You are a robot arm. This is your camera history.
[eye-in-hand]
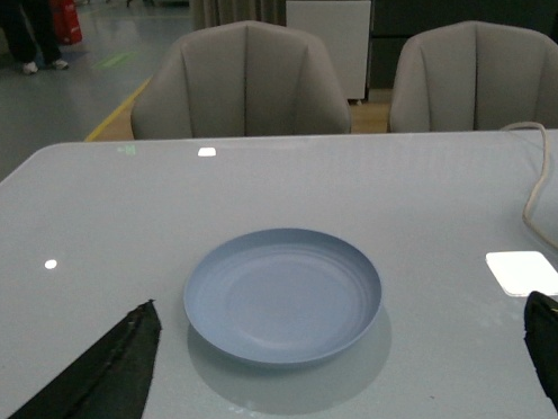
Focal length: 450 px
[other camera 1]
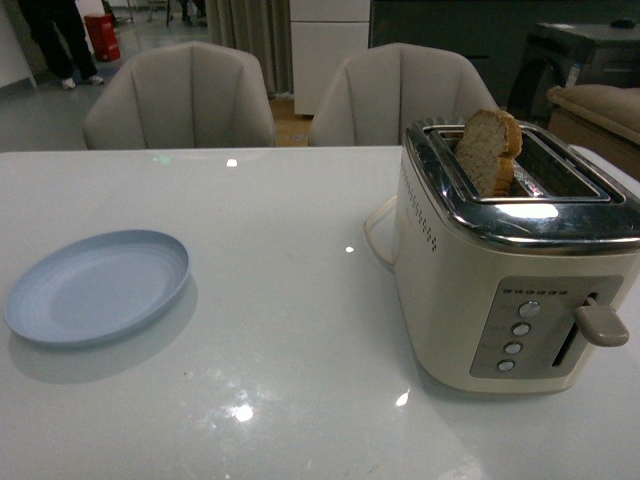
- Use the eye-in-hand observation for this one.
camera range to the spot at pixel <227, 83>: 103 centimetres.
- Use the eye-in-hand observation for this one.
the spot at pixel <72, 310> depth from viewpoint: 47 centimetres.
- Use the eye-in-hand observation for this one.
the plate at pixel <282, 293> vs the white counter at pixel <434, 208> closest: The plate.
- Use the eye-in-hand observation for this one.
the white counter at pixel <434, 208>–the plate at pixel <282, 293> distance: 27 centimetres.
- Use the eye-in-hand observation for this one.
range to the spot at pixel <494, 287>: 47 centimetres.
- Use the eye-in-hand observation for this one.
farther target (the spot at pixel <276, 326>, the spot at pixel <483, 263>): The spot at pixel <483, 263>.
